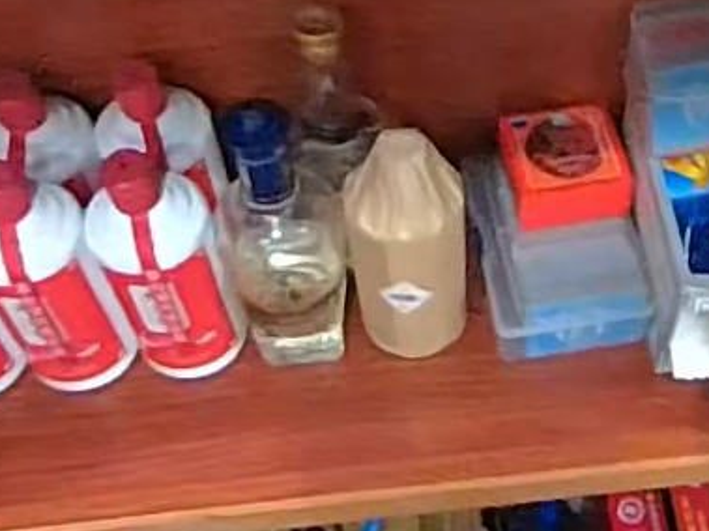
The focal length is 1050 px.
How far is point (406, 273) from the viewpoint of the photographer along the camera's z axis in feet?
2.28

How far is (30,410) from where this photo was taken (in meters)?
0.81

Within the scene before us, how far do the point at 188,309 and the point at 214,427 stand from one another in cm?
12.5

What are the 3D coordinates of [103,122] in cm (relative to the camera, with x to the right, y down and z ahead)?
(-16.8, -9.7, 75.2)

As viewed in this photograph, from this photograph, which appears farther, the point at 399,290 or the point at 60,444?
the point at 60,444

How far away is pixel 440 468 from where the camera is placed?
31.60 inches

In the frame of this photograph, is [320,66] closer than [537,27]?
Yes

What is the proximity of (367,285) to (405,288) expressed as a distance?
1.32 inches

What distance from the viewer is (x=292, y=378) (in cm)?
80.6

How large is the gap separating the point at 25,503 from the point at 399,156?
0.38m

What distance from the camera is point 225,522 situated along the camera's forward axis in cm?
79.7

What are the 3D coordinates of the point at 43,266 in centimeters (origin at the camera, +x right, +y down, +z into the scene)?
(-19.0, 0.1, 68.8)

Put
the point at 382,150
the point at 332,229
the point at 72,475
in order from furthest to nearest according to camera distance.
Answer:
the point at 72,475 > the point at 332,229 > the point at 382,150

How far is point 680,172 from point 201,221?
323mm

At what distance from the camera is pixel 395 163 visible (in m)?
0.65

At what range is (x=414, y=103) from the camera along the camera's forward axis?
0.80 meters

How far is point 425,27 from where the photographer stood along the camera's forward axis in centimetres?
77.7

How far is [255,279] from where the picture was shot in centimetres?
76.9

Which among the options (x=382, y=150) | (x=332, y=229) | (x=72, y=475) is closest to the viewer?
(x=382, y=150)

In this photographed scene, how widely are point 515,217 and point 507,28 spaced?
14.0 cm

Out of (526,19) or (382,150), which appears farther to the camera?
(526,19)

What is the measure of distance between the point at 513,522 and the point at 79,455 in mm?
768

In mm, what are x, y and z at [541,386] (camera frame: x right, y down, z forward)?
(143, 93, 795)
